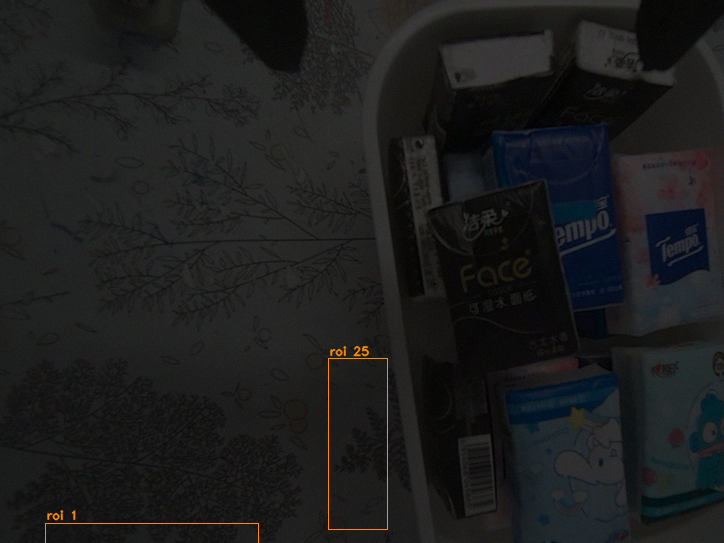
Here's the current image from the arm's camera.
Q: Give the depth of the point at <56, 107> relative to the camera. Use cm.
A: 24.7 cm
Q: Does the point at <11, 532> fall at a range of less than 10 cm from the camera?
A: no
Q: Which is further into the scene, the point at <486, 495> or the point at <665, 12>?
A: the point at <486, 495>
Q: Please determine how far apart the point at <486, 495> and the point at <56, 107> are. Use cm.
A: 24.6 cm
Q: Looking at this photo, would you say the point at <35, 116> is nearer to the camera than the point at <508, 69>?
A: no
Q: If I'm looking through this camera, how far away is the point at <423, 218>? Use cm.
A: 19.4 cm
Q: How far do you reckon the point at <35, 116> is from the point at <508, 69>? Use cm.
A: 20.6 cm
